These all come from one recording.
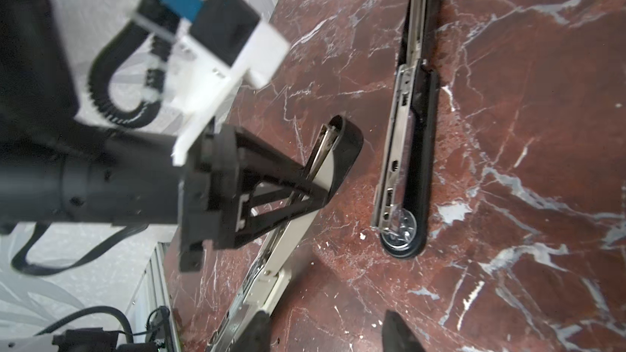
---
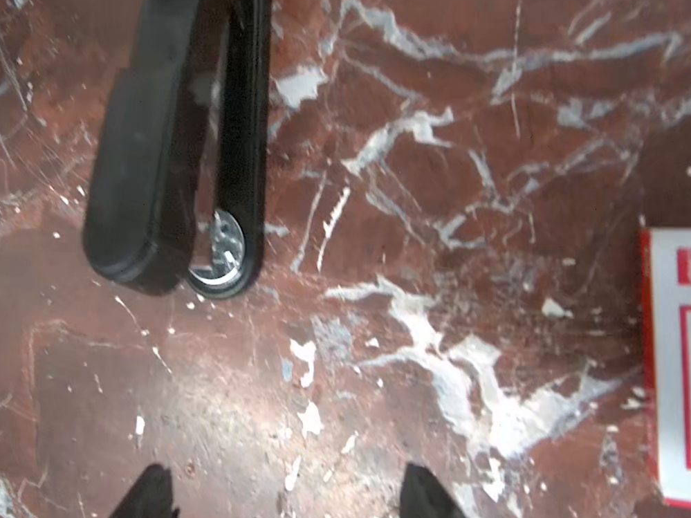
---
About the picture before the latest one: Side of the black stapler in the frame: right.
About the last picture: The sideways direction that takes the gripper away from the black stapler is right.
